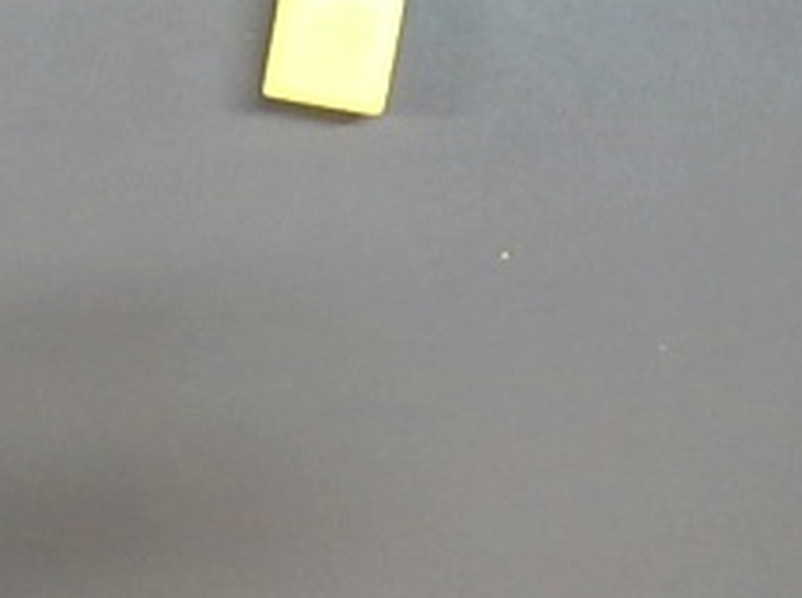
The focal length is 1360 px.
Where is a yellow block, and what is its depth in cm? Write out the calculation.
Pixel: (334, 43)
Endpoints: (266, 35), (397, 59)
Span in the image = sqrt((397 - 266)^2 + (59 - 35)^2) = 133 px
Actual span ≈ 5.3 cm
Depth = focal length * actual span / span in the image = 1360 * 5.3 / 133 = 54.2 cm
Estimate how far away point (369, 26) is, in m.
0.542
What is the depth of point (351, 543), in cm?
61.9
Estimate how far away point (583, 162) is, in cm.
59.4
